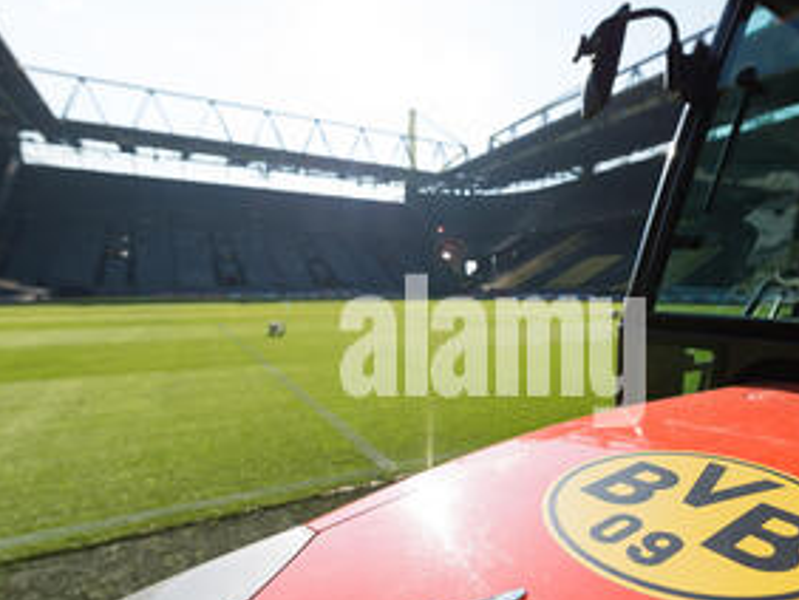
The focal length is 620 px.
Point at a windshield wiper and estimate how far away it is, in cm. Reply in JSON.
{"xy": [735, 128], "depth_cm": 170.3}
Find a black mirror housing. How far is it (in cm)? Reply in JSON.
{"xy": [602, 60], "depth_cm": 140.2}
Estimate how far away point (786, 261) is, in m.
1.702
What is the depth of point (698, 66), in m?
1.602
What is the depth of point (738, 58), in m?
1.604
